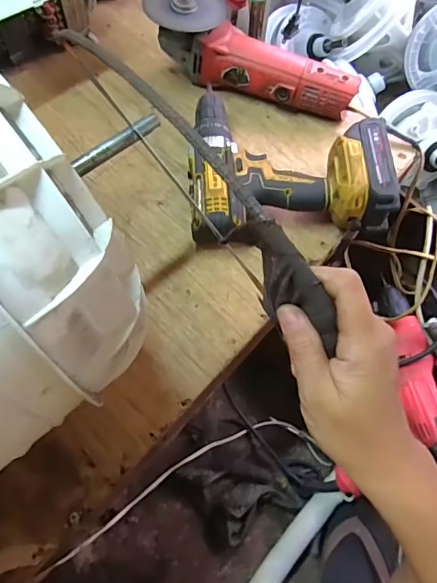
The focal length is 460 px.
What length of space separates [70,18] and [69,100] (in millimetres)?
109

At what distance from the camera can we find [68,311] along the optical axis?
0.823 ft

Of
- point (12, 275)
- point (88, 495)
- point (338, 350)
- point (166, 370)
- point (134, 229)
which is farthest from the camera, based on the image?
point (134, 229)

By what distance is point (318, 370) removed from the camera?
0.875 ft

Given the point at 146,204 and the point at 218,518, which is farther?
the point at 218,518

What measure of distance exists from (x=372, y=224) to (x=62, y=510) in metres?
0.416

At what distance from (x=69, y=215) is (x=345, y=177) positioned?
1.078 feet

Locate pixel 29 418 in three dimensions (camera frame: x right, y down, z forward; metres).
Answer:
(-0.109, 0.072, 0.268)

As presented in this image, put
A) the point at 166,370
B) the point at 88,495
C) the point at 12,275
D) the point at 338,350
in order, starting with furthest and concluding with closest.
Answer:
1. the point at 166,370
2. the point at 88,495
3. the point at 338,350
4. the point at 12,275

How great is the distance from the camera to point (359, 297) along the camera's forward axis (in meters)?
0.254

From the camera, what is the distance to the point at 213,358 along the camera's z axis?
0.471m

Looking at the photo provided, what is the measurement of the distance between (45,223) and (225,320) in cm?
28.5

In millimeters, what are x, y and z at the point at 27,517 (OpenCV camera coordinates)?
(-166, 196, 413)

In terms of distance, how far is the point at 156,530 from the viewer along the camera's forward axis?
715 millimetres

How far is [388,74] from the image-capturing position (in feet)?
2.379

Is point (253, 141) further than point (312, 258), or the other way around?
point (253, 141)

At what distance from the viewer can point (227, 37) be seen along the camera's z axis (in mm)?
553

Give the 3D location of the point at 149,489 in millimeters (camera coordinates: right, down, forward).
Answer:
(-102, 291, 704)

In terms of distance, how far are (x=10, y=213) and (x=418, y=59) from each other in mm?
680

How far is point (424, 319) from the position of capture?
2.083 ft

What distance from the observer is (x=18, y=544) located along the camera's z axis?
0.404 m

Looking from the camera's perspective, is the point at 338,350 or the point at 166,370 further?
the point at 166,370

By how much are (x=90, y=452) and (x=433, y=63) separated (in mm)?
689
